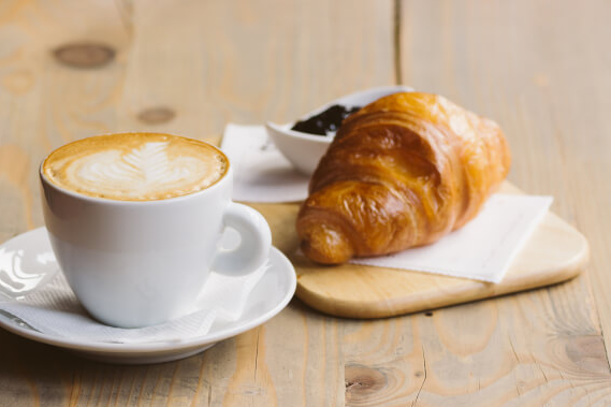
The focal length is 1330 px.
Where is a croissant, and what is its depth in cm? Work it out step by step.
Pixel: (399, 178)
Opposite edges: (299, 234), (496, 125)
Apparent size = √((496 - 299)² + (234 - 125)²) = 225 px
True size ≈ 11.8 cm
Depth = focal length · true size / apparent size = 1330 · 11.8 / 225 = 69.8 cm
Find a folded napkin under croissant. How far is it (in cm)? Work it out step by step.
Pixel: (440, 256)
Opposite edges: (221, 146), (518, 249)
Apparent size = √((518 - 221)² + (249 - 146)²) = 314 px
True size ≈ 17.5 cm
Depth = focal length · true size / apparent size = 1330 · 17.5 / 314 = 74.1 cm
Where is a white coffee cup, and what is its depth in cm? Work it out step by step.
Pixel: (149, 248)
Opposite edges: (55, 252), (270, 242)
Apparent size = √((270 - 55)² + (252 - 242)²) = 215 px
True size ≈ 9.6 cm
Depth = focal length · true size / apparent size = 1330 · 9.6 / 215 = 59.4 cm
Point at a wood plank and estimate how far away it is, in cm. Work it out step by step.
Pixel: (426, 288)
Opposite edges: (297, 294), (587, 256)
Apparent size = √((587 - 297)² + (294 - 256)²) = 292 px
True size ≈ 14.8 cm
Depth = focal length · true size / apparent size = 1330 · 14.8 / 292 = 67.4 cm
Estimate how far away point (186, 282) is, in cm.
60.3
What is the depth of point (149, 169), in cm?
59.9
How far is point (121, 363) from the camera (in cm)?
60.6
